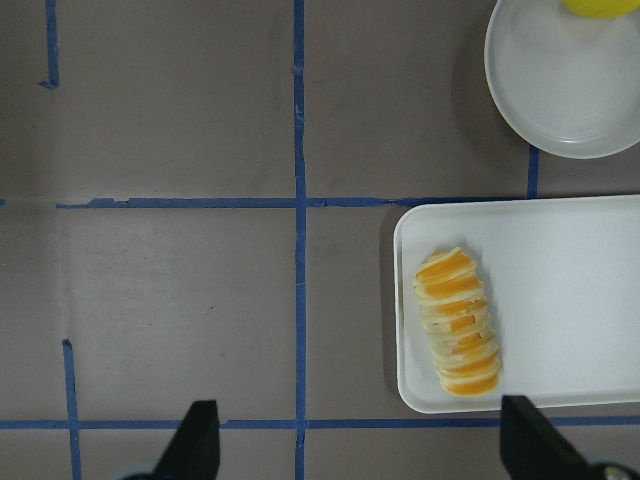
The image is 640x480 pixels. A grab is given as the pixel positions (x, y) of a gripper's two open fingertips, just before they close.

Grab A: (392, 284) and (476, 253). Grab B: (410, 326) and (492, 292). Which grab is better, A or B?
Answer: B

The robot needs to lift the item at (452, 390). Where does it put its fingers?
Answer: [[412, 332], [495, 307]]

